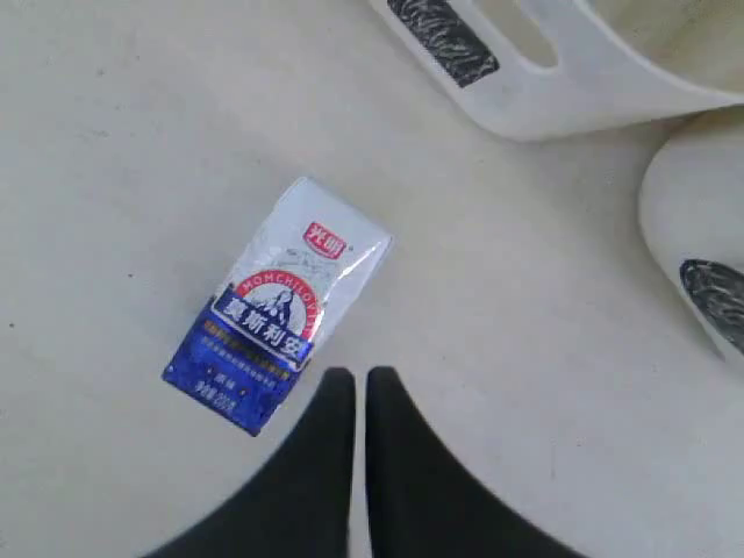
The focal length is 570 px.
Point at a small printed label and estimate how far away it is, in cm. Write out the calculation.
Location: (329, 244)
Edge pixels: (307, 231), (341, 253)
Size in the image = √((341 − 307)² + (253 − 231)²) = 40 px
Physical size ≈ 1.6 cm
Depth = focal length × physical size / size in the image = 570 × 1.6 / 40 = 22.8 cm
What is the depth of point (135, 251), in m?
0.266
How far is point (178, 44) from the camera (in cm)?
26.4
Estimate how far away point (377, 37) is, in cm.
27.5
